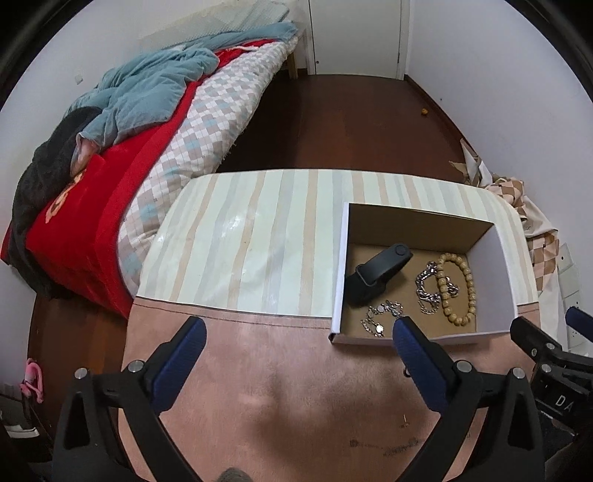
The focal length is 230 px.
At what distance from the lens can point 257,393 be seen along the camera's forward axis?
0.633 ft

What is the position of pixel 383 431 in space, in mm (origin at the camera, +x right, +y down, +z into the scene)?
(84, 177, 161)

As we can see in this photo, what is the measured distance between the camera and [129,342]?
0.223 metres

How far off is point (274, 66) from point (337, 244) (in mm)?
1022

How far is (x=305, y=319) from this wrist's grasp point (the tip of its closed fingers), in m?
0.104

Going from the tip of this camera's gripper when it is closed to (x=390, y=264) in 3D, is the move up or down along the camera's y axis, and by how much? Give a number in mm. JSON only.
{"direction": "up", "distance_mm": 23}

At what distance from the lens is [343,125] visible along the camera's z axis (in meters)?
1.152

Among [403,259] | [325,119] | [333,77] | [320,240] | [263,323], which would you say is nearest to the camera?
[403,259]

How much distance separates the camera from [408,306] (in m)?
0.221

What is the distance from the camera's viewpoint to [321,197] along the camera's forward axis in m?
0.304

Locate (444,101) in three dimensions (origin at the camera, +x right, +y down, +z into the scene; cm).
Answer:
(100.8, -104.2, 107.2)

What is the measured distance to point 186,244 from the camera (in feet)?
0.941

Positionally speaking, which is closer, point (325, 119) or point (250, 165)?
point (250, 165)

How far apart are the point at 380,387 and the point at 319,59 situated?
7.714ft

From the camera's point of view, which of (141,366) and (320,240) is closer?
(141,366)

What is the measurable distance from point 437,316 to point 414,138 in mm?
1232

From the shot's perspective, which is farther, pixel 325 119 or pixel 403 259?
pixel 325 119

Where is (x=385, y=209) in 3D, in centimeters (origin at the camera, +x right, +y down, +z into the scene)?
(8.3, -4.0, 20.3)

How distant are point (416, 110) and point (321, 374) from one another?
5.763 feet

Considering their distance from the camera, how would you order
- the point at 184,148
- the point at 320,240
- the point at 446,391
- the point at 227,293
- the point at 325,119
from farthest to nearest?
the point at 325,119, the point at 184,148, the point at 320,240, the point at 227,293, the point at 446,391

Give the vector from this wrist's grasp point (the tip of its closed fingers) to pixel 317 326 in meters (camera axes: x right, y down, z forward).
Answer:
(0.019, 0.041, 0.093)

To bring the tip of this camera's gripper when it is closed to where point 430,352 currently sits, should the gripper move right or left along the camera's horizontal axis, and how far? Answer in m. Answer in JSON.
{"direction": "right", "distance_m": 0.052}

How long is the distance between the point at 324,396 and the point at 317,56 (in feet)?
7.714

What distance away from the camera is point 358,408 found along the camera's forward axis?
0.581 feet

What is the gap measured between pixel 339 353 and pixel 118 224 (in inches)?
14.02

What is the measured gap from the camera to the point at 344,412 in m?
0.177

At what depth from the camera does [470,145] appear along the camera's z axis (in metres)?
0.929
